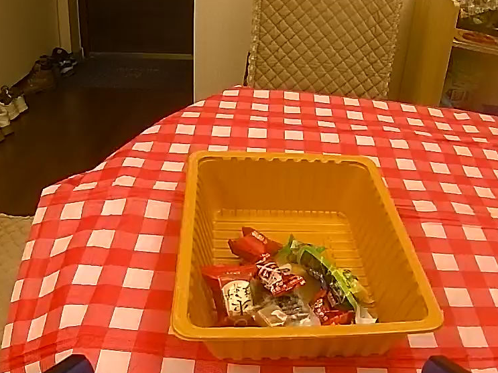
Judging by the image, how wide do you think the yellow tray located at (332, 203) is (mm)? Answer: About 217mm
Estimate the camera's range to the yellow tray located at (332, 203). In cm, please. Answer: About 59.9cm
